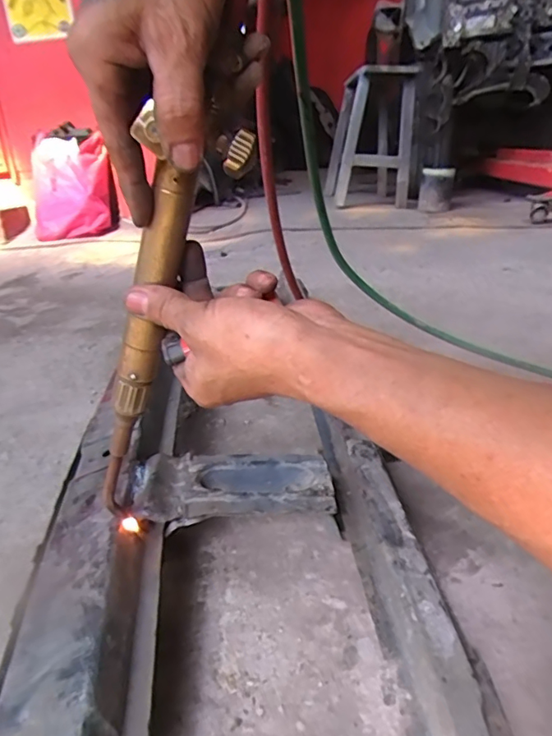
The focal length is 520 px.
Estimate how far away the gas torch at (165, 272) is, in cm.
33.5
